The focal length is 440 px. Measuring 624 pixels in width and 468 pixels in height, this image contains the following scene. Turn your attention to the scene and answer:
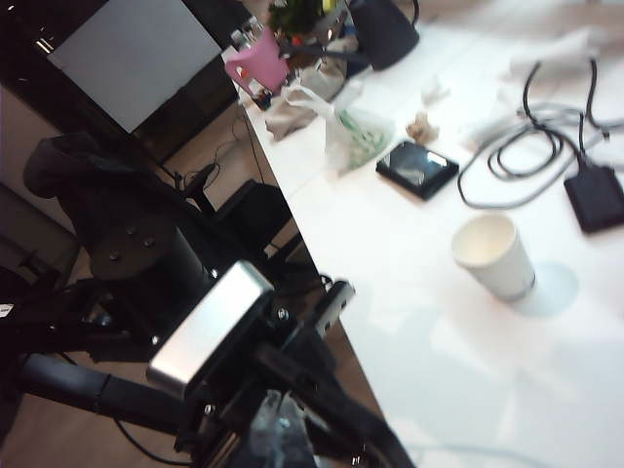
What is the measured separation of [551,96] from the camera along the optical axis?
28.17 inches

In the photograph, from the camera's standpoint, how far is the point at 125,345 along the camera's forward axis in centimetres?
34.0

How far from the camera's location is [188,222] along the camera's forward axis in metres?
1.590

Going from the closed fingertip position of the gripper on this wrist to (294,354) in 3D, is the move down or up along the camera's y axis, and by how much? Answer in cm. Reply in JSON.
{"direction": "down", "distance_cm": 3.9}

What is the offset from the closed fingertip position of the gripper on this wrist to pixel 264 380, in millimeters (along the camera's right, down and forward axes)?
(-21, 48, 158)

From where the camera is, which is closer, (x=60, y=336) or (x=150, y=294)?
(x=150, y=294)

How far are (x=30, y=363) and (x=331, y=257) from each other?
0.470 metres

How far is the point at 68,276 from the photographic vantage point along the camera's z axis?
4.862 meters

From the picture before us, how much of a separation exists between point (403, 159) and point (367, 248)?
0.624ft

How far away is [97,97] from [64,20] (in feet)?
2.408

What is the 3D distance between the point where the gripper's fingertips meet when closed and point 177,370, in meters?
0.127

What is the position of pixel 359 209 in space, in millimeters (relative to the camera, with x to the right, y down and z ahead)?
(80, -45, 846)

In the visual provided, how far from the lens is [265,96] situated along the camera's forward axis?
5.508ft

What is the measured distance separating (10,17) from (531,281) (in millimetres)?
4952

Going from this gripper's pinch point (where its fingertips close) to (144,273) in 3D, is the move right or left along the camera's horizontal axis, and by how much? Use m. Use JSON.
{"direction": "left", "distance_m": 0.098}

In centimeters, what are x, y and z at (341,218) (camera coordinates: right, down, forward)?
(4.7, -2.7, 86.3)

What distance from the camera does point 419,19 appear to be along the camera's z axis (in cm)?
130.0

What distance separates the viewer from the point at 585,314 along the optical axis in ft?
1.497

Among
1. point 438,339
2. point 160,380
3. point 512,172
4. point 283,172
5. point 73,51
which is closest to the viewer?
point 160,380

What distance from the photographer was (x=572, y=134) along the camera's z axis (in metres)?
0.629

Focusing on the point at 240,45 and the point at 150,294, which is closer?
the point at 150,294

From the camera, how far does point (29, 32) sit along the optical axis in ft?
13.228

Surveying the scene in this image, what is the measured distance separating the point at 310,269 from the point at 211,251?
23.16 inches

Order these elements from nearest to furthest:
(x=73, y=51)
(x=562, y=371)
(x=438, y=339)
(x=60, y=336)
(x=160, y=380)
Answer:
(x=160, y=380) < (x=60, y=336) < (x=562, y=371) < (x=438, y=339) < (x=73, y=51)

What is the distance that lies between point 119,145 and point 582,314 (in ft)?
16.222

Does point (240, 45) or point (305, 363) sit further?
point (240, 45)

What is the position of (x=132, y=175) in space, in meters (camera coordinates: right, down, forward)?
(-0.618, -0.188, 1.481)
